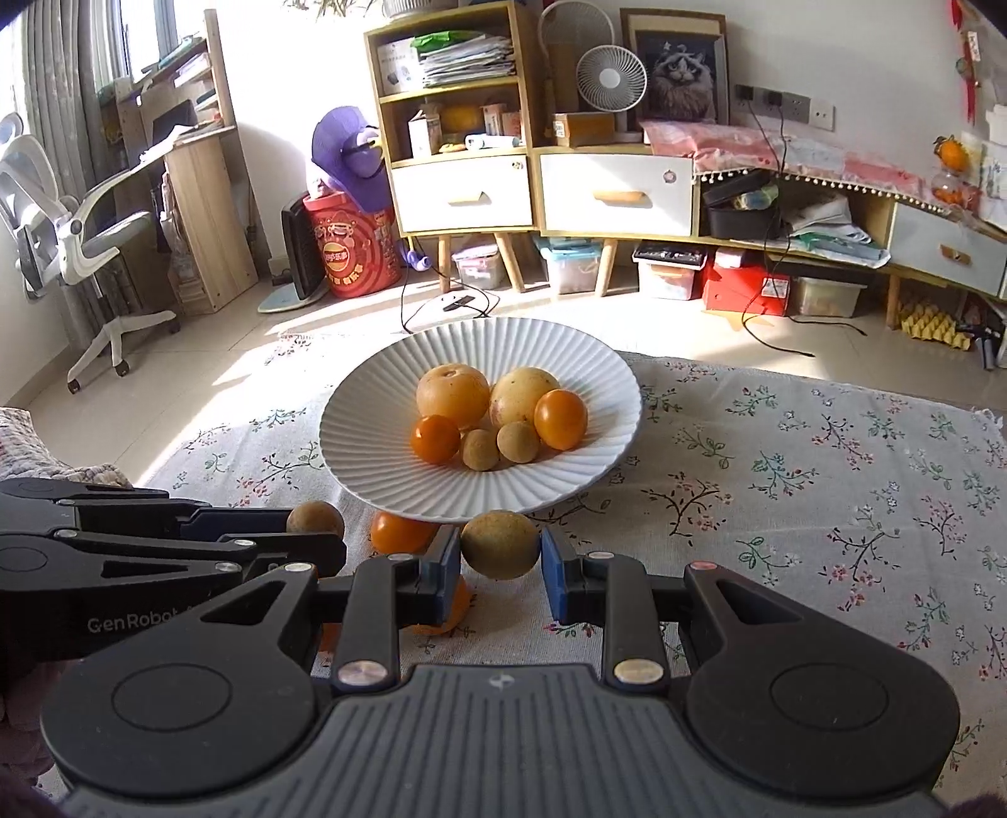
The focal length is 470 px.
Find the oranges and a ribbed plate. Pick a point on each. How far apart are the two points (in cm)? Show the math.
Oranges: at (452, 397), depth ≈ 29.7 cm
Ribbed plate: at (390, 390), depth ≈ 33.9 cm
Difference in the image plane ≈ 5.1 cm
Depth difference = 33.9 − 29.7 = 4.2 cm
Straight-line distance = √(difference in the image plane² + depth difference²) = √(5.1² + 4.2²) = 6.6 cm
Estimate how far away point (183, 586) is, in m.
0.088
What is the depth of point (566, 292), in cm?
122.3
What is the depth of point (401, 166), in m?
1.047
